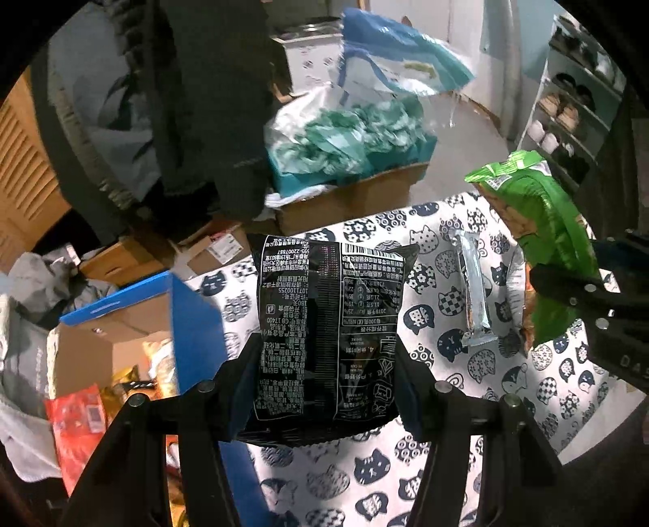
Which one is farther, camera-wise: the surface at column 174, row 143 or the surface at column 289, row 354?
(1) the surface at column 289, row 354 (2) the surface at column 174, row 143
(2) the surface at column 174, row 143
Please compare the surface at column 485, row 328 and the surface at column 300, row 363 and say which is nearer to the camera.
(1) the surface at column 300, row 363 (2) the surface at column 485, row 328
(1) the surface at column 300, row 363
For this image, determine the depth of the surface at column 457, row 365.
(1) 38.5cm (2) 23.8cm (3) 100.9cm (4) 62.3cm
(2) 23.8cm
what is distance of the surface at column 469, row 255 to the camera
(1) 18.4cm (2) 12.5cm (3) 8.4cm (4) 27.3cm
(4) 27.3cm
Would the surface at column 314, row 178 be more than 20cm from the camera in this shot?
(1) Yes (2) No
(1) Yes
